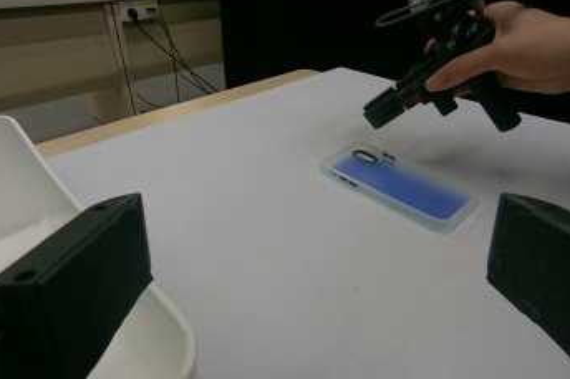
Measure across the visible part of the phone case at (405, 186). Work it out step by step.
Actual size ≈ 15.4 cm
Edge pixels: (337, 152), (464, 216)
Apparent size = √((464 - 337)² + (216 - 152)²) = 142 px
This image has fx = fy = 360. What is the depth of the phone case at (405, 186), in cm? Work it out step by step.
Depth = focal length · actual size / apparent size = 360 · 15.4 / 142 = 39.0 cm
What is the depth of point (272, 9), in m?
1.348
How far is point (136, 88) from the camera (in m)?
1.660
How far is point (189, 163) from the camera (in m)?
0.397
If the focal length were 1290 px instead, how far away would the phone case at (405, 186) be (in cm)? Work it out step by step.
Depth = focal length · actual size / apparent size = 1290 · 15.4 / 142 = 139.9 cm
